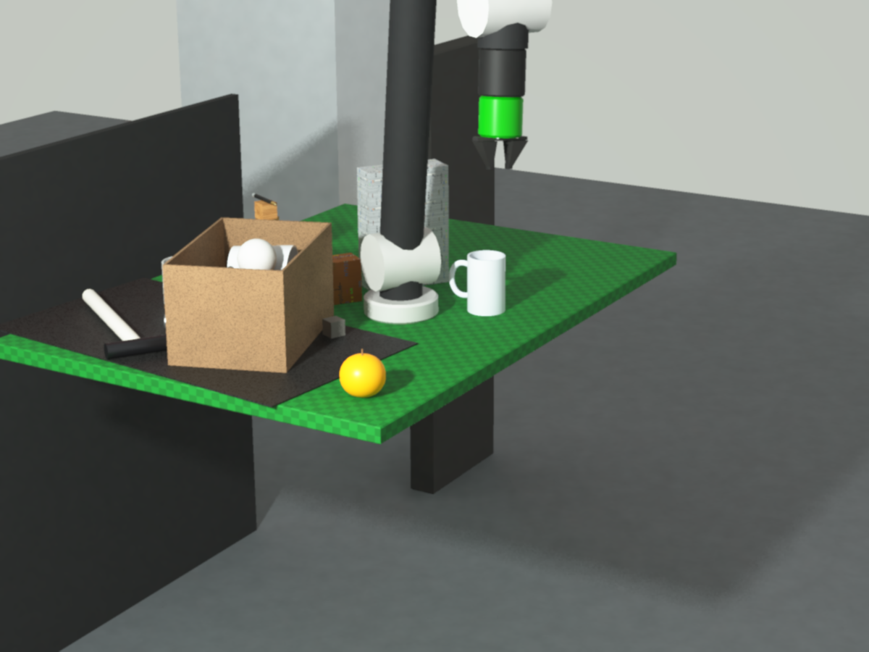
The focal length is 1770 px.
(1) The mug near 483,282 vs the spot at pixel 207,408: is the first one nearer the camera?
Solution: Yes.
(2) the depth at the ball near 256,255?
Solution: 2.95 m from the camera.
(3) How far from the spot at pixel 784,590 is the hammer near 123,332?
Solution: Somewhere around 1.76 m.
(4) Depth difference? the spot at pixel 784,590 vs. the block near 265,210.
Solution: Just about 0.72 m.
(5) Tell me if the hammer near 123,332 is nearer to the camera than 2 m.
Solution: No.
